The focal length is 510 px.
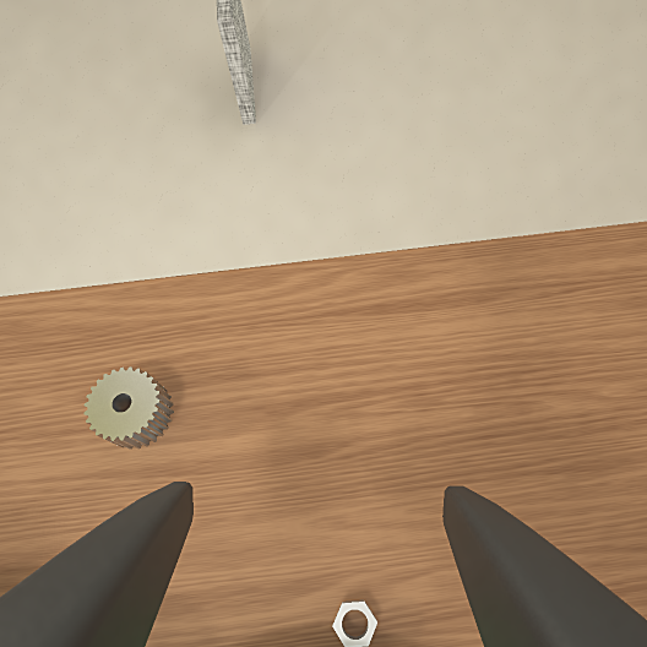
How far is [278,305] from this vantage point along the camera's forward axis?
0.279 meters

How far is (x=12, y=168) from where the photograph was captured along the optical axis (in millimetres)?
1455

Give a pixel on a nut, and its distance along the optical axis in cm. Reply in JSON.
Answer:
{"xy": [347, 637], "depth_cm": 20.7}

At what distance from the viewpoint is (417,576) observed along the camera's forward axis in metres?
0.222

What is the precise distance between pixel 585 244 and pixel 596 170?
1.270 m

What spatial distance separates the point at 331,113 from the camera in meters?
1.483

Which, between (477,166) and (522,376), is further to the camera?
(477,166)

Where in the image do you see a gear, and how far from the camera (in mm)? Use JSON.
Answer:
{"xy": [141, 413], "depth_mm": 237}

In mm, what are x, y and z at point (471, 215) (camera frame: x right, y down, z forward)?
(379, -279, 1321)

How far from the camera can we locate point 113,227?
1.358 meters

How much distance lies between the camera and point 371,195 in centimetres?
136.0

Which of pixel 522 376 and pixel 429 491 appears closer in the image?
pixel 429 491

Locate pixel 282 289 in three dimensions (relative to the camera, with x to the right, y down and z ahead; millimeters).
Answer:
(-23, -18, 283)

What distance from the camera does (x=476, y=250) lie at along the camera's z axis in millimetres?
287

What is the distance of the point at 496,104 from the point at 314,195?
0.599m

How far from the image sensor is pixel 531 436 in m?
0.244

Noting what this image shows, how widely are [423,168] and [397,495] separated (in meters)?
1.276

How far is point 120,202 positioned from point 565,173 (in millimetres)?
1187

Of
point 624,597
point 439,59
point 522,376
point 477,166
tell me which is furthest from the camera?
point 439,59
